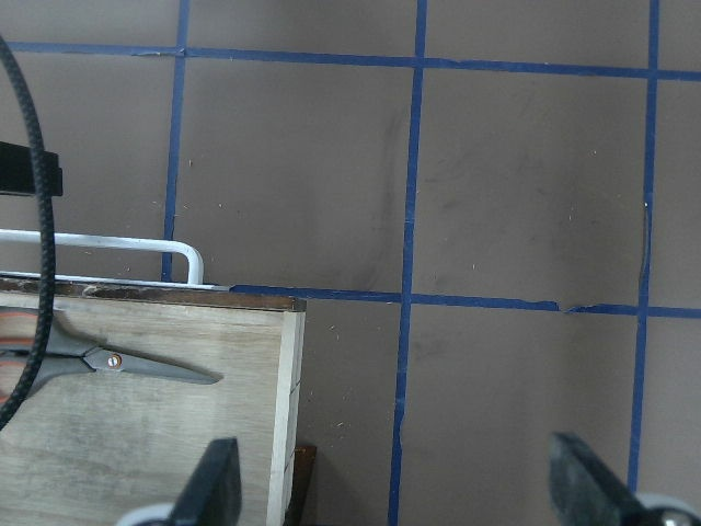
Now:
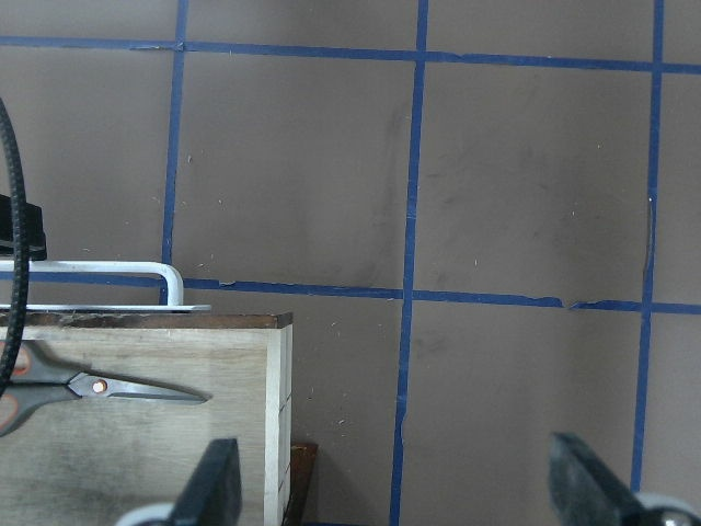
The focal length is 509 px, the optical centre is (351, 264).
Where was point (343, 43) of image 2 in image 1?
[343, 49]
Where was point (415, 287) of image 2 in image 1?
[414, 291]
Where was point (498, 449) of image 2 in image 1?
[496, 452]
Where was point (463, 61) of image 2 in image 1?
[461, 68]
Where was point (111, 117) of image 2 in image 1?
[112, 122]
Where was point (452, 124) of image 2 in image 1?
[451, 129]
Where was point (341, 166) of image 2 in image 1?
[340, 170]
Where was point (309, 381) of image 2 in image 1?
[308, 384]
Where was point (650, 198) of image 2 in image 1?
[645, 203]
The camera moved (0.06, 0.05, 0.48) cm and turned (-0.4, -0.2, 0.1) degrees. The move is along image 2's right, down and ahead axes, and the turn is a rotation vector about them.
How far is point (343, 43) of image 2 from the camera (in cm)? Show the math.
Same point in image 1: (343, 49)
Lens distortion: small
Corrected for the turn = (343, 49) rotated by (0.4, 0.2, -0.1) degrees = (344, 45)
Shift in y = 45 − 43 = 2 px, too small to triangulate
Estimated depth ≈ 50.9 cm
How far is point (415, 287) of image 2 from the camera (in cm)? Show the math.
Same point in image 1: (414, 291)
Lens distortion: small
Corrected for the turn = (414, 291) rotated by (0.4, 0.2, -0.1) degrees = (416, 287)
Shift in x = 416 − 415 = 1 px, too small to triangulate
Estimated depth ≈ 50.9 cm
